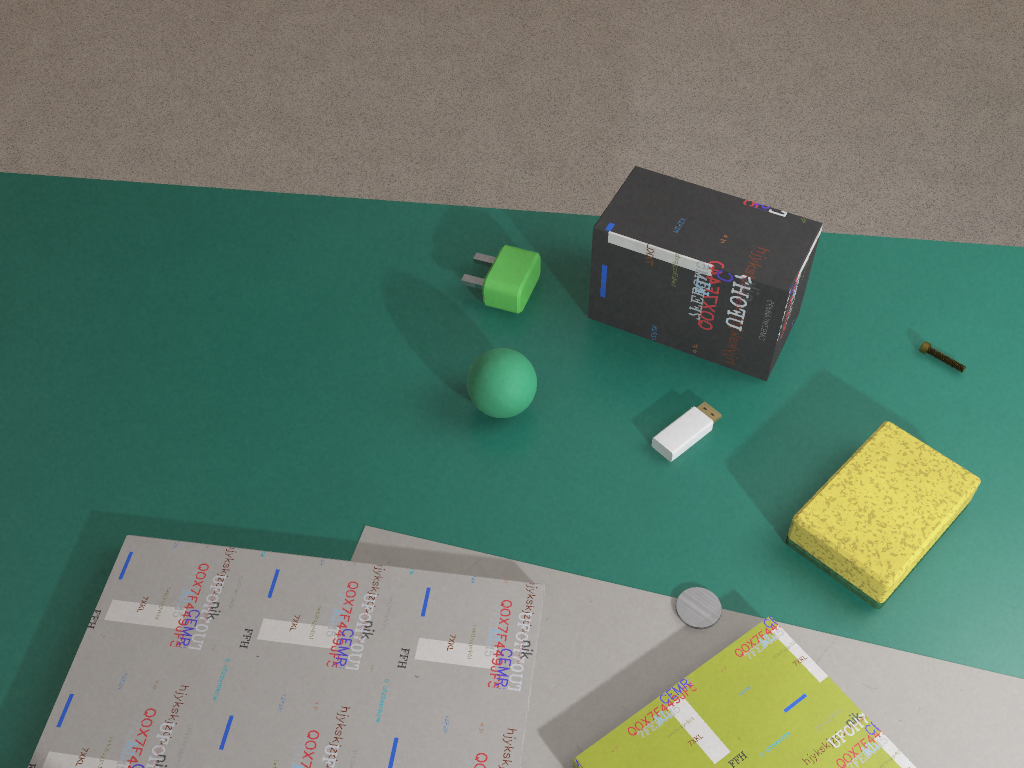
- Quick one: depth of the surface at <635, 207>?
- 68.2 centimetres
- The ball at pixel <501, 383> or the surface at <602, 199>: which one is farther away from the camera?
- The surface at <602, 199>
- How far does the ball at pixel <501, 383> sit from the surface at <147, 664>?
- 24.6 centimetres
